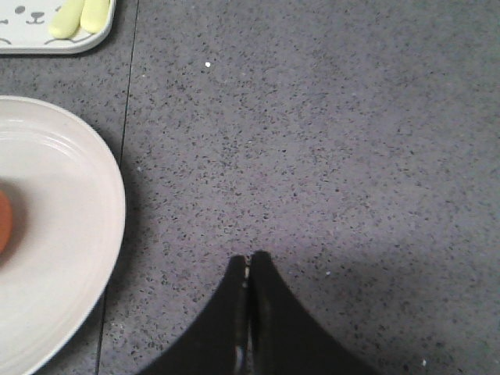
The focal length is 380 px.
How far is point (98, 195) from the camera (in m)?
0.263
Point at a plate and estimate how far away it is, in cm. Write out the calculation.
Position in the image: (61, 181)
Endpoints: (62, 109), (62, 346)
Size in the image = 346 - 109 = 237 px
Physical size ≈ 15.4 cm
Distance from the camera = focal length * physical size / size in the image = 380 * 15.4 / 237 = 24.7 cm
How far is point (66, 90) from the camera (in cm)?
31.3
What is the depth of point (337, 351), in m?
0.066
